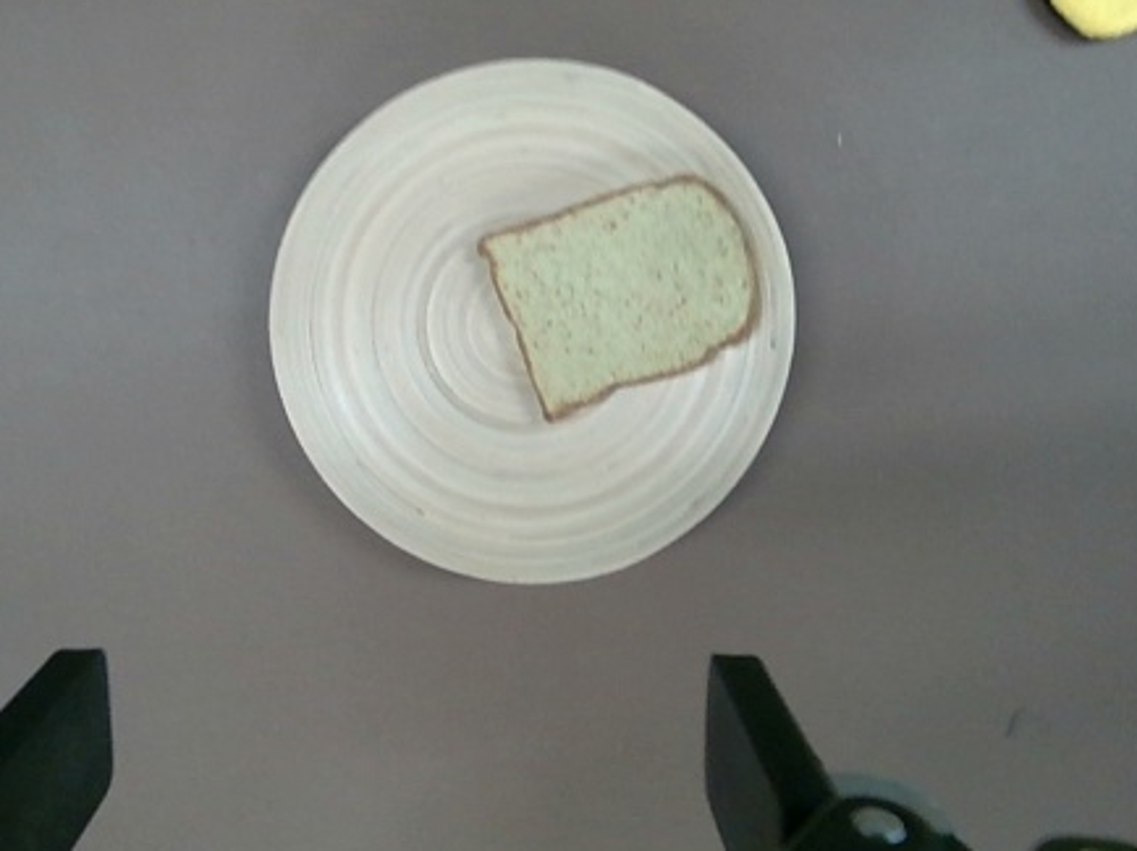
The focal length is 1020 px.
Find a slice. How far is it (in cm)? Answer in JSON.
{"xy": [624, 286], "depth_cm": 58.8}
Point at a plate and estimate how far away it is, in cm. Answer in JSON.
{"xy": [402, 378], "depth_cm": 61.7}
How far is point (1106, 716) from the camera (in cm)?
63.0
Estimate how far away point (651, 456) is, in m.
0.612
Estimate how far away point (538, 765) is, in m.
0.640
